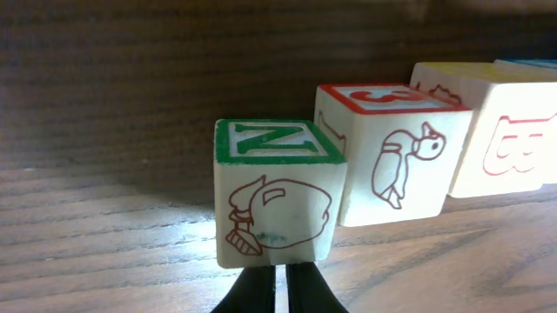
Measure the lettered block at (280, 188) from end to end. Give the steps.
Actual size ≈ 3.9 cm
Edge pixels: (280, 120), (280, 263)
Size in pixels = 263 - 120 = 143 px
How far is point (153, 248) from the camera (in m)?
0.100
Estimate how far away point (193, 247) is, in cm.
10.4
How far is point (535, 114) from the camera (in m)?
0.068
